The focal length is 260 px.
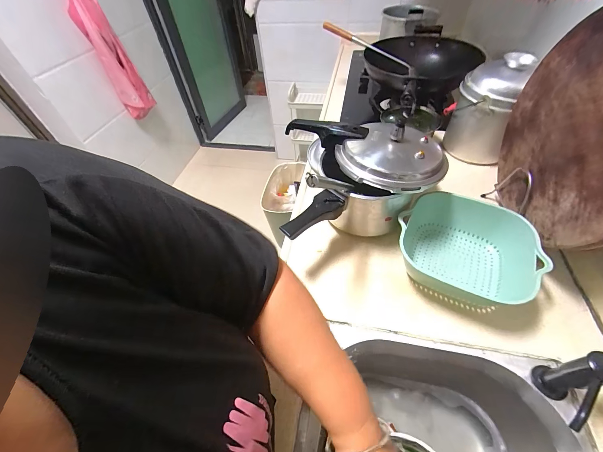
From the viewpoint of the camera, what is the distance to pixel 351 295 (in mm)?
508

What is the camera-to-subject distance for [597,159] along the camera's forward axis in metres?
0.396

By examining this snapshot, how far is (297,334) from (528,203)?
55.5 centimetres

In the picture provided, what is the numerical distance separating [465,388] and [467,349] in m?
0.129

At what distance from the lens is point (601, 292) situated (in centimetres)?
46.8

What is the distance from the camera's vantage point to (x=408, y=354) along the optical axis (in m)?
0.462

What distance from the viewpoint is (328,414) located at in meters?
0.271

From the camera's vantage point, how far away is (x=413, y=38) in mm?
1168

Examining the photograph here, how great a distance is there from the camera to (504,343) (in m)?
0.444

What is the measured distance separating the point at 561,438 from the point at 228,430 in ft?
1.468

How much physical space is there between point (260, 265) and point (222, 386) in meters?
0.125

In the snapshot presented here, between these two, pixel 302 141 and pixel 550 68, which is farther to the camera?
pixel 302 141

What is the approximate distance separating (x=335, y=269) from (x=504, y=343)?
313mm

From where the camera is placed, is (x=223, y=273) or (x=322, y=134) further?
(x=322, y=134)

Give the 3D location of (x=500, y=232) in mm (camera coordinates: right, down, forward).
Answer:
(418, 14, 548)

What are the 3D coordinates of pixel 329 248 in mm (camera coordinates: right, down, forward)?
(62, 50, 576)

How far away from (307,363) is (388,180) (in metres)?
0.340

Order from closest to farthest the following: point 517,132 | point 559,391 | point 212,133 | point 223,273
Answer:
point 223,273 < point 559,391 < point 517,132 < point 212,133

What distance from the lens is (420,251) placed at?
561mm

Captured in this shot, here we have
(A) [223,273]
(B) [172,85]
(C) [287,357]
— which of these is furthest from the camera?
(B) [172,85]

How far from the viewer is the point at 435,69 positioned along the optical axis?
3.608 feet

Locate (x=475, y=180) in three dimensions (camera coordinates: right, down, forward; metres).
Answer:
(0.476, -0.125, 0.713)
